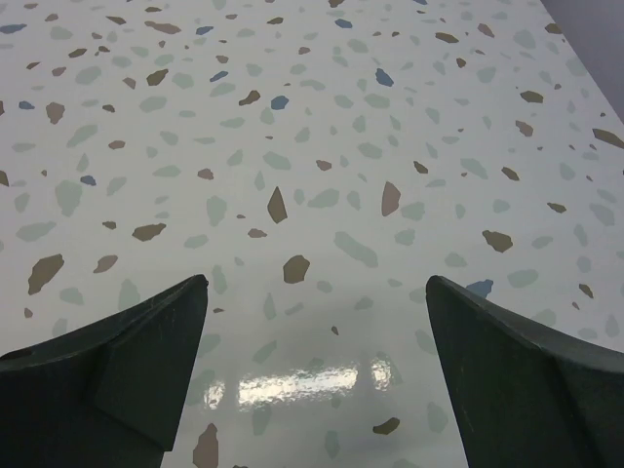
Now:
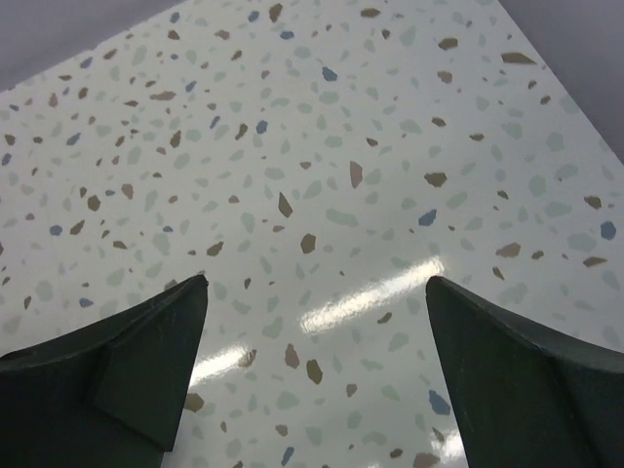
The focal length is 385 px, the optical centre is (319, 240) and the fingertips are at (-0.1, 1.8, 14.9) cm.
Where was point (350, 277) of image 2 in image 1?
[347, 340]
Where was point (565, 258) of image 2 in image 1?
out of view
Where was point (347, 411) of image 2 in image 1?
out of view
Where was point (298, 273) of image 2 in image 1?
[267, 309]
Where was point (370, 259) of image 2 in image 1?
[385, 323]
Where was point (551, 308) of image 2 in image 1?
out of view
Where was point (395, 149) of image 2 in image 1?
[449, 186]
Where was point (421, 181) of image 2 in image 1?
[478, 237]
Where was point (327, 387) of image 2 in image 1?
out of view
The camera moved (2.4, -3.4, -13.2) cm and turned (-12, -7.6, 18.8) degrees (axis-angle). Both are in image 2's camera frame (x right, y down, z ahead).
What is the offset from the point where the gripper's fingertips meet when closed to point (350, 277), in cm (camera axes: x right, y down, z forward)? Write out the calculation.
In image 1: (347, 340)
Lens distortion: small
Without the rotation = (347, 340) rotated by (12, 7.6, -18.8) degrees = (415, 237)
Disparity in x = 415 - 350 = 65 px
Pixels from centre = 415 - 319 = 96 px
Depth = (focal length · move right - pixels from centre · move ahead) / disparity = (385 · 2.4 - 96 · (-13.2)) / 65 = (924 - (-1267.2)) / 65 = 2191.2 / 65 = 33.7 cm
Right of the camera = (x - centre x) · depth / focal length = (350 - 319) · 33.7 / 385 = 2.7 cm
Down from the camera = (y - centre y) · depth / focal length = (277 - 240) · 33.7 / 385 = 3.2 cm
From the fingertips = (right, down, depth) - fingertips = (2.7, 3.2, 33.7) - (-0.1, 1.8, 14.9) = (2.8, 1.4, 18.8) cm
If I closed now, would that point be between the fingertips? no
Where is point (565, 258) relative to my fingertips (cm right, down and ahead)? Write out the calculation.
In image 1: out of view, so can't triangulate
Estimated depth ≈ 31.5 cm
Right of the camera ≈ 20.4 cm
Down from the camera ≈ 1.6 cm
From the fingertips = (right, down, depth) - fingertips = (20.4, 1.6, 31.5) - (-0.1, 1.8, 14.9) = (20.5, -0.2, 16.6) cm
If I closed now, would that point be between the fingertips? no
